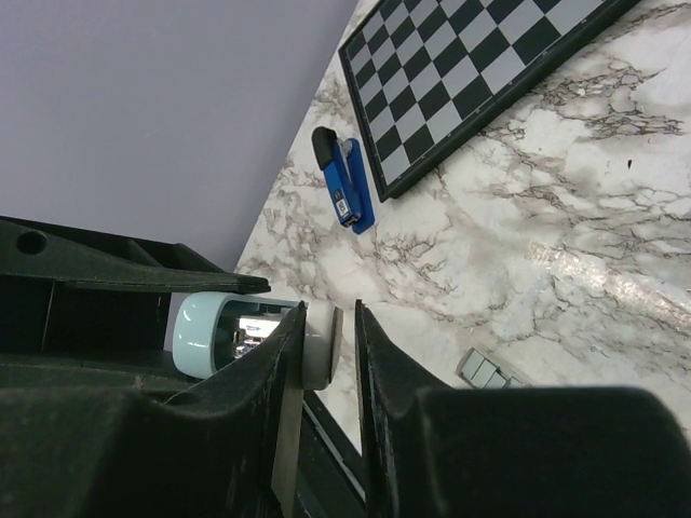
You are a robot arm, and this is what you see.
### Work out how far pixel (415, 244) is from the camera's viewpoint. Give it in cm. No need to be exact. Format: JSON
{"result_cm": 46}

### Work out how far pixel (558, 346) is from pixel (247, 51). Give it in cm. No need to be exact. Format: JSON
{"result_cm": 62}

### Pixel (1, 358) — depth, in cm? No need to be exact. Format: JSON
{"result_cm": 14}

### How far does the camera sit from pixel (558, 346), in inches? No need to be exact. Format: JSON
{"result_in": 13}

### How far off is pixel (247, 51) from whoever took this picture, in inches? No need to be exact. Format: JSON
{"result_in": 26}

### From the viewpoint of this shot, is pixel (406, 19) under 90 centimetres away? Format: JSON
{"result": true}

